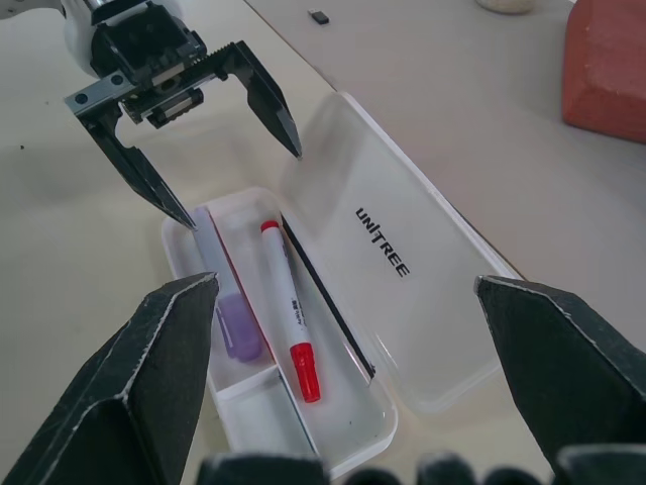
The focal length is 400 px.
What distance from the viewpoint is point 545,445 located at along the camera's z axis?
0.08 m

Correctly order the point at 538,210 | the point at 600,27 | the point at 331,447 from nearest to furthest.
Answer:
the point at 331,447
the point at 538,210
the point at 600,27

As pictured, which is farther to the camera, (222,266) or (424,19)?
(424,19)

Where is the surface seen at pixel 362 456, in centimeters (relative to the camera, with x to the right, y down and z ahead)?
(2.2, 11.2, 20.8)

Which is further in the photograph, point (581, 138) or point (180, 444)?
point (581, 138)

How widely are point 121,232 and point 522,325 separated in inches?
11.18

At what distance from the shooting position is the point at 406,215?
0.23 meters

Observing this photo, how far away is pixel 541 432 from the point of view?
78 millimetres

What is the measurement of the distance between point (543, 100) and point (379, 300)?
0.32 meters

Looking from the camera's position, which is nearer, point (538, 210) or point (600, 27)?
point (538, 210)

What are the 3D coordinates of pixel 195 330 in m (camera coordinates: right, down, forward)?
(-0.026, 0.018, 0.083)

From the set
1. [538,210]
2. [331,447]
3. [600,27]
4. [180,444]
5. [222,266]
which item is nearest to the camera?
[180,444]

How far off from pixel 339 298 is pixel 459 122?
236mm

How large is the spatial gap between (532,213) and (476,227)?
0.05 m

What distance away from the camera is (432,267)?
0.21 m

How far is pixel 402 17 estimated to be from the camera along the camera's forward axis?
20.09 inches

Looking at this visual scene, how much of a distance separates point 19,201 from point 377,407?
1.005 feet

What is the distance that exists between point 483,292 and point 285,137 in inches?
7.91

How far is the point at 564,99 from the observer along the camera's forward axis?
1.296ft

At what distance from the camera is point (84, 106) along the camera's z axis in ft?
0.66

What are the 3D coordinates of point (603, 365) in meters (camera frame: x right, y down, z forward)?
(0.044, 0.019, 0.062)

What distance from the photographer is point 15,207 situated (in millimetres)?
304

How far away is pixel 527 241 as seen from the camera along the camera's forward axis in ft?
0.99
